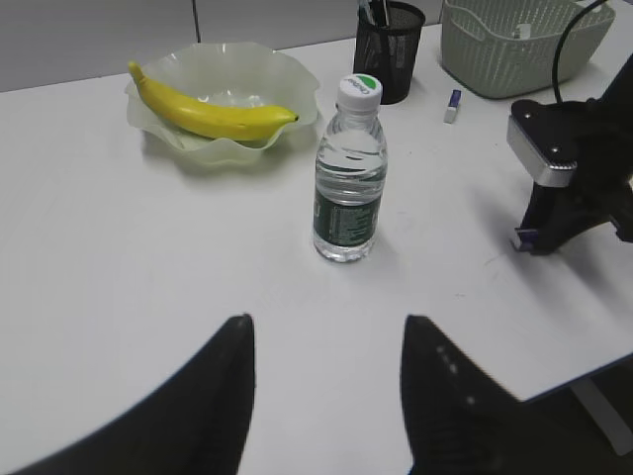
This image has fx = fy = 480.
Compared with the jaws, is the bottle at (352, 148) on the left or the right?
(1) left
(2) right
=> (2)
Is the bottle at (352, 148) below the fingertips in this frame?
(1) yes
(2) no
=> (2)
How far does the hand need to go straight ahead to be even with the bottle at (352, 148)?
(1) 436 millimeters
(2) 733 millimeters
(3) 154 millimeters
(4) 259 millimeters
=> (4)
